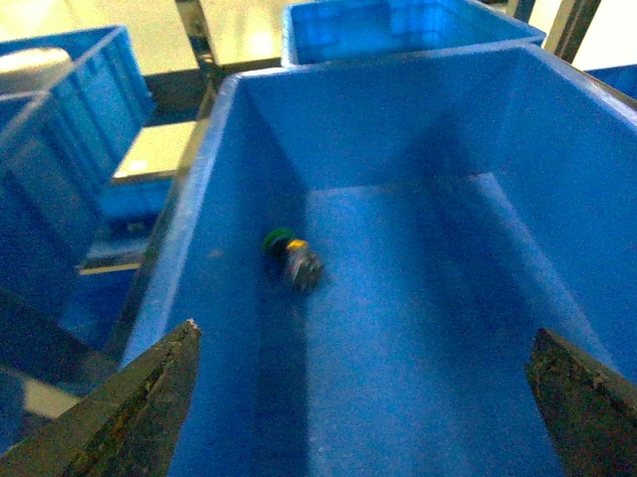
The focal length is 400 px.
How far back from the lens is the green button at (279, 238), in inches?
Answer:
18 inches.
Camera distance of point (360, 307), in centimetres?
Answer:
42 centimetres.
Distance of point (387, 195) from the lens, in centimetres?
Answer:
54 centimetres.
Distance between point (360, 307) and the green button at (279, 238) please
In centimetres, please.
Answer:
12 centimetres.
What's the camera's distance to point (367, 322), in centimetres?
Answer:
40 centimetres.
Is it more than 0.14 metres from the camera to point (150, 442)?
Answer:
No.
